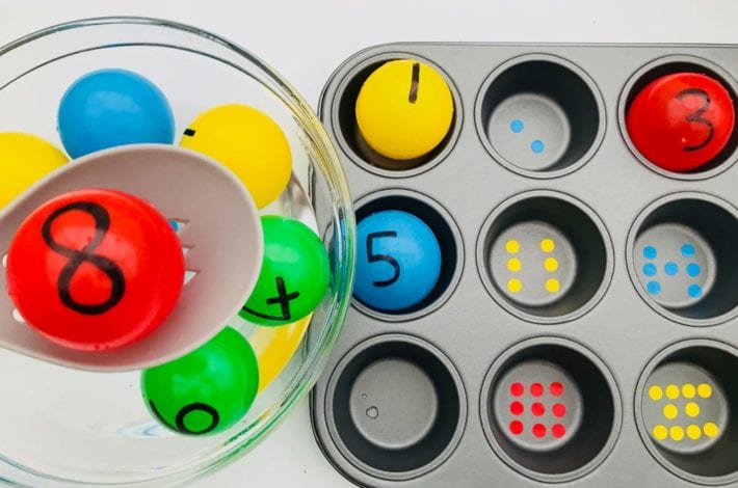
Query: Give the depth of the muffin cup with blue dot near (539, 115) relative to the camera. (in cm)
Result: About 55.0 cm
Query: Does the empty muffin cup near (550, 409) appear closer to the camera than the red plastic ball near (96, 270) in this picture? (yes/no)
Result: No
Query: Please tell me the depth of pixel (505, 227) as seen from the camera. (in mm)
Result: About 541 mm
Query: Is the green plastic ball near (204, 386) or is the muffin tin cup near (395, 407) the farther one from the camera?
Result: The muffin tin cup
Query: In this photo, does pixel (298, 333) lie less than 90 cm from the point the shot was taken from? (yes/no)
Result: Yes
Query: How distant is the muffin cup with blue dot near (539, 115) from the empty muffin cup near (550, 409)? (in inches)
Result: About 5.9 in
